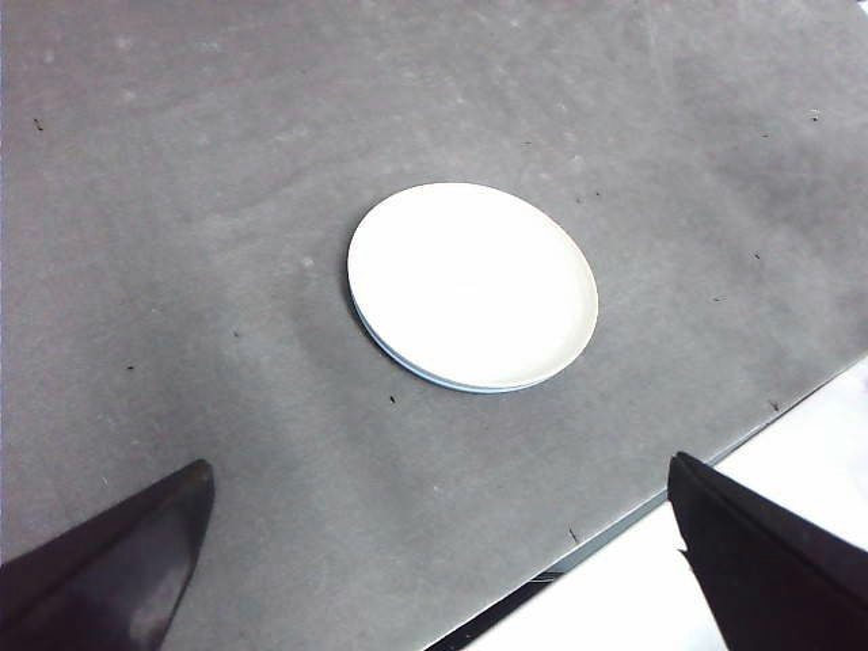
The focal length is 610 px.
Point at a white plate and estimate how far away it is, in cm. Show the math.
Pixel: (472, 284)
Opposite edges: (349, 288), (597, 288)
Apparent size = 597 − 349 = 248 px
Physical size ≈ 20.8 cm
Depth = focal length × physical size / apparent size = 610 × 20.8 / 248 = 51.2 cm
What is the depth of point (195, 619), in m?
0.359
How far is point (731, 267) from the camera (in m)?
0.581
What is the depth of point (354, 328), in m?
0.474
